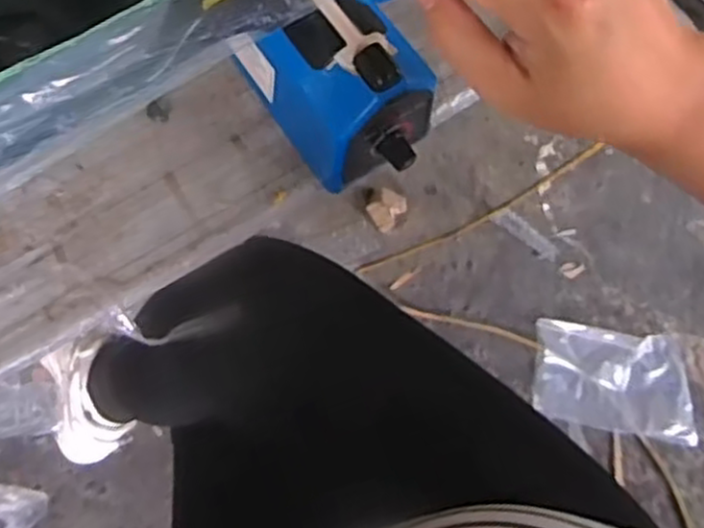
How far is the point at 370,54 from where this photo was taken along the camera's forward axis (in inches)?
14.13

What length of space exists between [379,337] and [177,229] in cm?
22.6

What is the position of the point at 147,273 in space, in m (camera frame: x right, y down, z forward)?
(-0.114, 0.004, 0.406)

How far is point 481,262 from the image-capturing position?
1212 mm

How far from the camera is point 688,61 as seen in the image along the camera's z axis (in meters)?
0.28

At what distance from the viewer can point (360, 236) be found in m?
1.21

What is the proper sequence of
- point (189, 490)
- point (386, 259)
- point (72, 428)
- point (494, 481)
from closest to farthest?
point (494, 481)
point (189, 490)
point (72, 428)
point (386, 259)

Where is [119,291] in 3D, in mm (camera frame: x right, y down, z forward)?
(-128, 13, 400)

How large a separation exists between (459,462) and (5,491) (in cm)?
37.9

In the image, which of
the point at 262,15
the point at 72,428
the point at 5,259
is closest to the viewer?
the point at 262,15

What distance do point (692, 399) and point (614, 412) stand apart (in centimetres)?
11.2

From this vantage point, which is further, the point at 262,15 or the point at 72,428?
the point at 72,428

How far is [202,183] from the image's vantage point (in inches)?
16.66

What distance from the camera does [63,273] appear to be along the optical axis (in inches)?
15.70

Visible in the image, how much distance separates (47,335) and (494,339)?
877mm

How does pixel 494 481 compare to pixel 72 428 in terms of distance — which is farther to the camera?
pixel 72 428

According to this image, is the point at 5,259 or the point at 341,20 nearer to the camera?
the point at 341,20

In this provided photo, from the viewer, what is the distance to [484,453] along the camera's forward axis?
58.2 centimetres

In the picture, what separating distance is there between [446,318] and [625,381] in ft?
0.86

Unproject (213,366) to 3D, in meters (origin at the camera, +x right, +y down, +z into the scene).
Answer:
(-0.113, 0.078, 0.603)

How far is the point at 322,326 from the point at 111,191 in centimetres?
22.8

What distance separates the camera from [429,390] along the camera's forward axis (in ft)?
1.94

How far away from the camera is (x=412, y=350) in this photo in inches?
23.44
